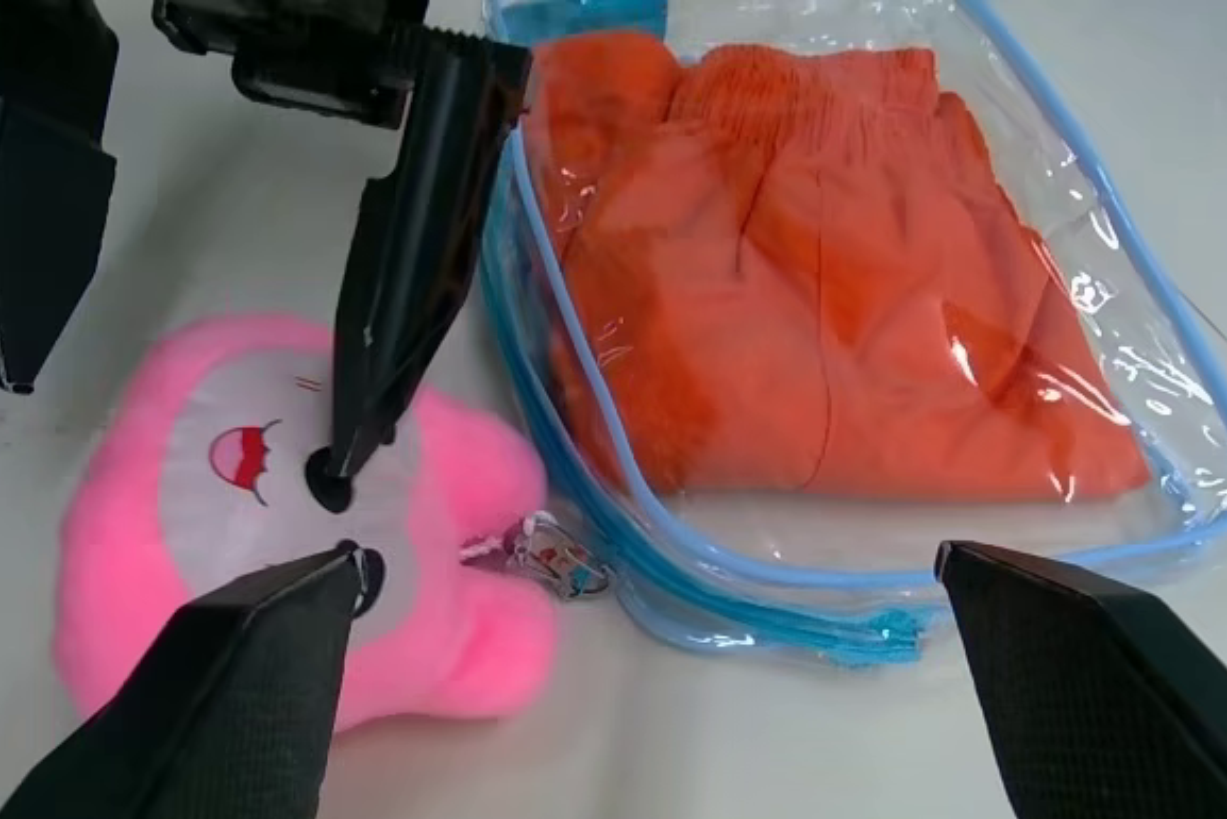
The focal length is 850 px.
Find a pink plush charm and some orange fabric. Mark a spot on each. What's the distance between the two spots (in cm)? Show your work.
Pink plush charm: at (192, 500), depth ≈ 13.8 cm
Orange fabric: at (826, 309), depth ≈ 23.0 cm
Difference in the image plane ≈ 13.8 cm
Depth difference = 23.0 - 13.8 = 9.2 cm
Distance = √(difference in the image plane² + depth difference²) = √(13.8² + 9.2²) = 16.6 cm
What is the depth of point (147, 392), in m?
0.146
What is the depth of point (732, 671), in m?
0.196
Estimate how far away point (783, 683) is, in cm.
19.5
